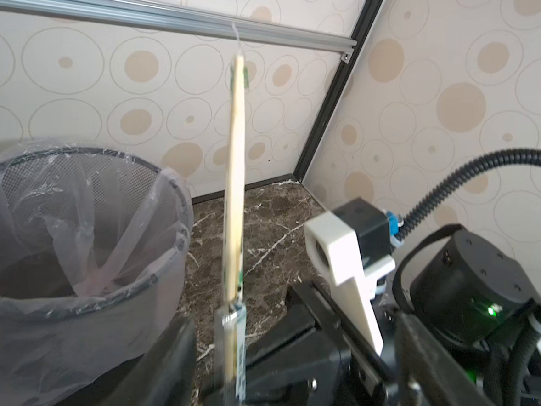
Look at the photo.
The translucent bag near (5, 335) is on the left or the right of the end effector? left
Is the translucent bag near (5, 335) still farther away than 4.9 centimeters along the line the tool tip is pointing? yep
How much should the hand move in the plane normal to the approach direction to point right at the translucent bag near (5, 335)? 23.9 centimeters left, 15.0 centimeters down
